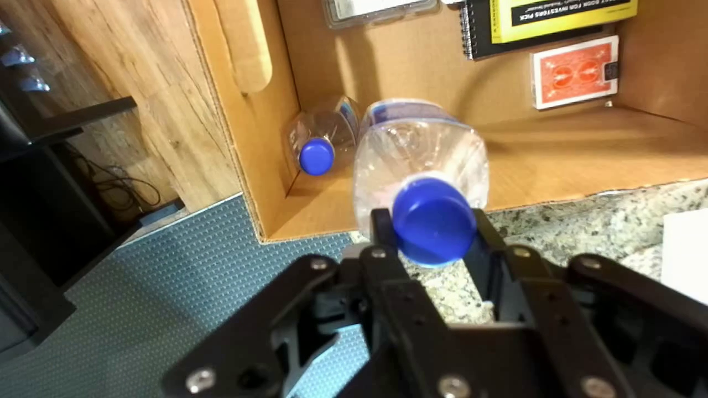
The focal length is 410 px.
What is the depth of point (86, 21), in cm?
130.4
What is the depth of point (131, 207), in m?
1.541
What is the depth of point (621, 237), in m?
0.450
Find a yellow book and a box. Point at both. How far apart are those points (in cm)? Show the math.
Yellow book: at (524, 18), depth ≈ 43.3 cm
Box: at (573, 69), depth ≈ 47.2 cm
Offset across the image ≈ 8.5 cm
Depth offset = 47.2 - 43.3 = 3.9 cm
Total distance = √(offset across the image² + depth offset²) = √(8.5² + 3.9²) = 9.4 cm
